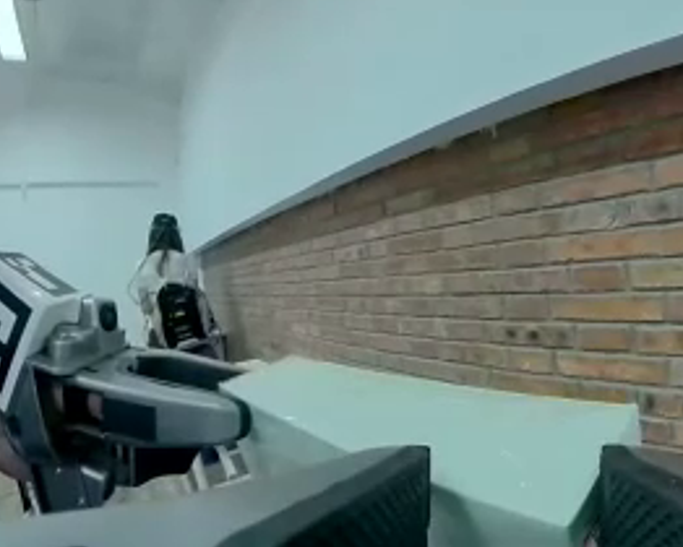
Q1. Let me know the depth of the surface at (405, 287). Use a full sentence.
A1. The distance between the lens and the surface at (405, 287) is 114.1 centimetres.

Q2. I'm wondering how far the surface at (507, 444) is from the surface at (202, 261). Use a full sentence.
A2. Taking depth into account, the surface at (202, 261) and the surface at (507, 444) are 410.0 centimetres apart.

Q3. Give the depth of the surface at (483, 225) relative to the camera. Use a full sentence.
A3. Measured from the camera, the surface at (483, 225) is 85.0 centimetres away.

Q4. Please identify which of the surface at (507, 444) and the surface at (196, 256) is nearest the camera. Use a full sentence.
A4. Of the surface at (507, 444) and the surface at (196, 256), the camera is closer to the surface at (507, 444).

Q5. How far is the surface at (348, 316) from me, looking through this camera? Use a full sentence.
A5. The distance between the lens and the surface at (348, 316) is 146.4 centimetres.

